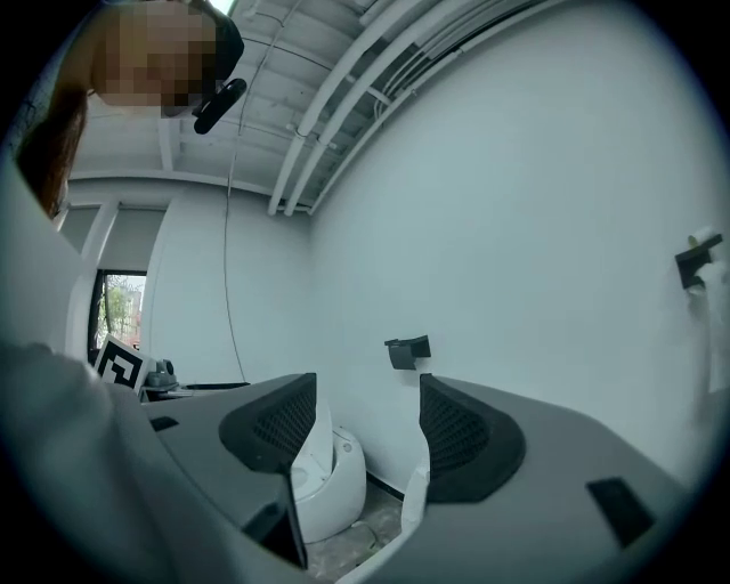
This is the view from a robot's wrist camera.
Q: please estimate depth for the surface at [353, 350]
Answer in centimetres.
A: about 110.8 cm
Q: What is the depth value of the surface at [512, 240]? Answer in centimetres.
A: about 46.5 cm
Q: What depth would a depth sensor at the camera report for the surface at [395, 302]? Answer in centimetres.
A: about 86.1 cm
